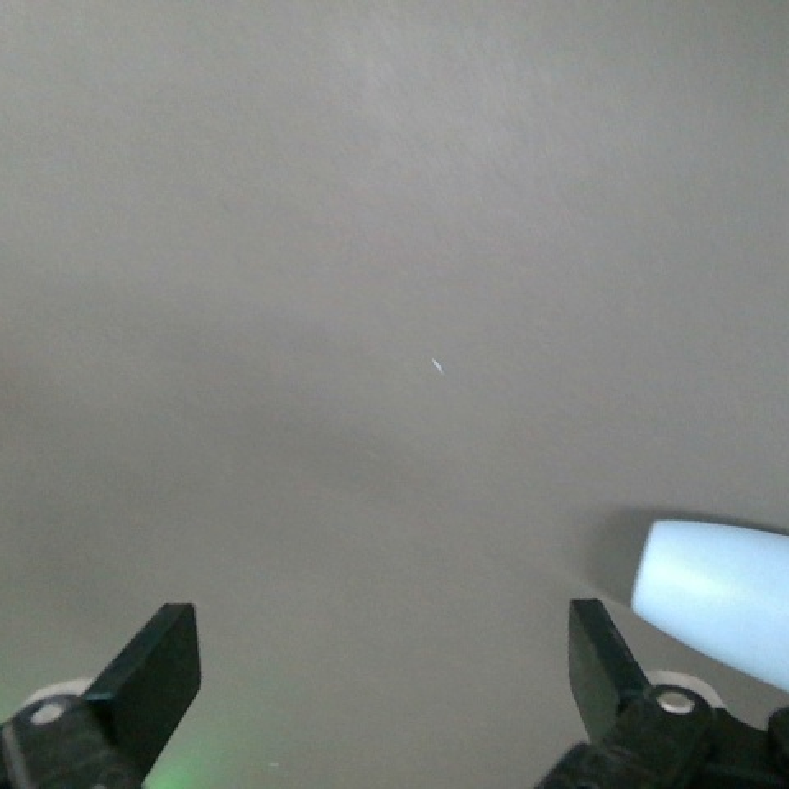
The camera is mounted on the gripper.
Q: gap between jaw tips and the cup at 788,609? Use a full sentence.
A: The gap between the jaw tips and the cup at 788,609 is about 21.7 cm.
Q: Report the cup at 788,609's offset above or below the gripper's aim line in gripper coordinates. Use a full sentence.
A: The up/down move of the end effector in its own frame that lines it up with the cup at 788,609 is 4.3 cm down.
